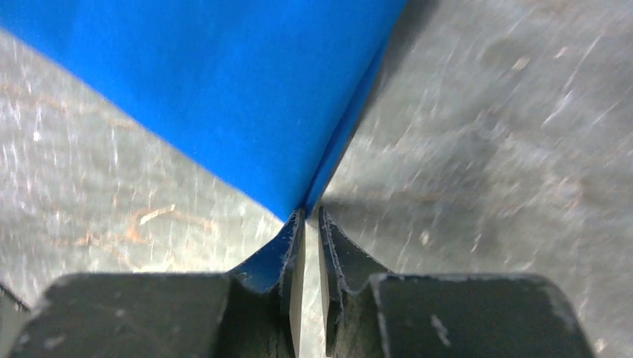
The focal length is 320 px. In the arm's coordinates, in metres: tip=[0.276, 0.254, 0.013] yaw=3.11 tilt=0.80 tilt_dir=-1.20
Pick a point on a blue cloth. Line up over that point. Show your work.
Blue cloth: pixel (240, 76)
Spot straight below the gripper: (316, 213)
Offset right in the image ≈ -0.024 m
Offset up in the image ≈ 0.061 m
Image right, in the arm's axes = (cos(yaw), sin(yaw)) = (cos(3.11), sin(3.11)) = (-1.000, 0.032)
Image up, in the arm's axes = (-sin(yaw), cos(yaw)) = (-0.032, -1.000)
Move = offset right × image right + offset up × image up = -0.024 × (-1.000, 0.032) + 0.061 × (-0.032, -1.000) = (0.022, -0.062) m
Goal = tip + move = (0.276, 0.254) + (0.022, -0.062) = (0.298, 0.192) m
Length of the move = √(0.022² + (-0.062)²) = 0.066 m
Lined up before the move (within 0.02 m)? 0.066 ≥ 0.02, so no
